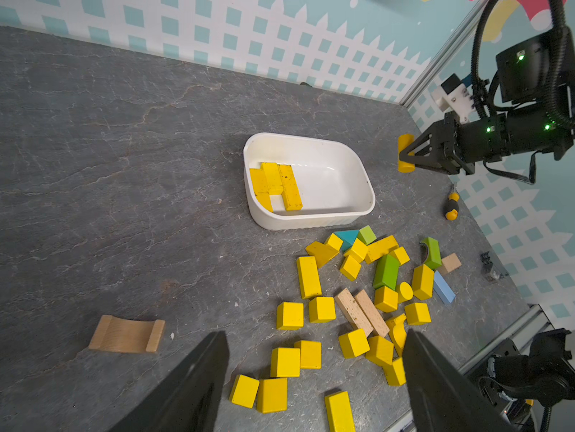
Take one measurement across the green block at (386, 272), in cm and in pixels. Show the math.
True span ≈ 5.8 cm
Endpoints: (384, 285), (389, 254)
Span in the image = √((389 − 384)² + (285 − 254)²) = 31 px
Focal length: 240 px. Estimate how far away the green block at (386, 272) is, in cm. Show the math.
Depth = focal length × true span / span in the image = 240 × 5.8 / 31 = 44.9 cm
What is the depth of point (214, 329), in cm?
31.0
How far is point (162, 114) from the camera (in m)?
0.43
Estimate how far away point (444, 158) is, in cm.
36.9
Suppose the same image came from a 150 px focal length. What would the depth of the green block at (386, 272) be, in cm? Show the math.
Depth = focal length × true span / span in the image = 150 × 5.8 / 31 = 28.1 cm
